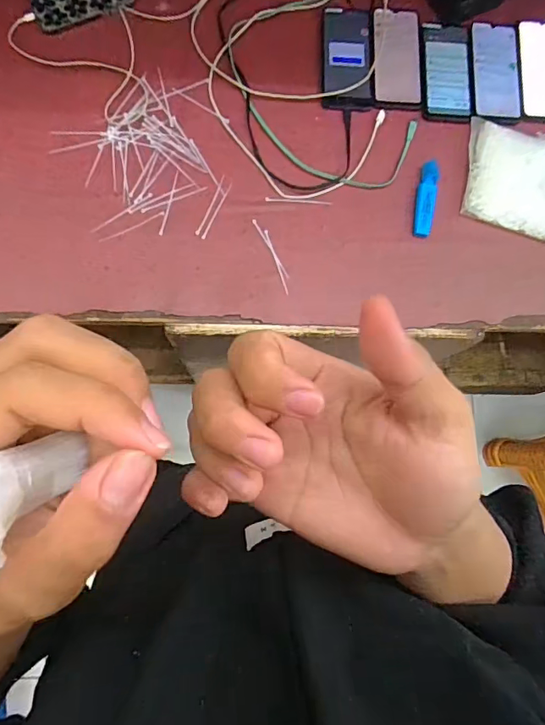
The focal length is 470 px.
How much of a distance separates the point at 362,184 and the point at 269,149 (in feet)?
0.47

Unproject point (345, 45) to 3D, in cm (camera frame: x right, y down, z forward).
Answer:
(11.0, -47.8, 70.9)

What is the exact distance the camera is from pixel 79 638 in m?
0.28

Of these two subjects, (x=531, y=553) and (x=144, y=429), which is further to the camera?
(x=531, y=553)

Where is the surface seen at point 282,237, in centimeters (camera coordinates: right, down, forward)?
(1.4, -17.6, 65.9)

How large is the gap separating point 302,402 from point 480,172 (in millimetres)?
662

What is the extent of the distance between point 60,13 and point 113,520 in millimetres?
828

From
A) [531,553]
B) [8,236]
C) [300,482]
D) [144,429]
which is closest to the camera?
[144,429]

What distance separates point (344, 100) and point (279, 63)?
0.11 meters

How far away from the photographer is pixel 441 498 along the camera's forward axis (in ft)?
0.59

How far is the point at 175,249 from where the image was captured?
0.65 m

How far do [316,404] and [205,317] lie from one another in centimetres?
50.0

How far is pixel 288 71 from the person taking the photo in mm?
702

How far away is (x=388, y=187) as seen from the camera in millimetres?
676

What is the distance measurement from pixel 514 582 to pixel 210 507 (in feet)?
0.67

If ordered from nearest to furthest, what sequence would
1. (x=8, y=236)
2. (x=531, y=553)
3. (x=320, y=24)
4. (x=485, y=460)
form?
1. (x=531, y=553)
2. (x=8, y=236)
3. (x=320, y=24)
4. (x=485, y=460)

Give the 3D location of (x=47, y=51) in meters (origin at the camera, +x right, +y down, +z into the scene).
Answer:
(-0.325, -0.450, 0.683)

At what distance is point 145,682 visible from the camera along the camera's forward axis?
27.3 cm

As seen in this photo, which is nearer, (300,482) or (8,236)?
(300,482)

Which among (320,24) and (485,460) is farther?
(485,460)

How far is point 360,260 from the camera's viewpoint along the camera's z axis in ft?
2.17

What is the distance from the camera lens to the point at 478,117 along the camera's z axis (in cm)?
69.8

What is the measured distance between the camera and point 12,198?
639mm
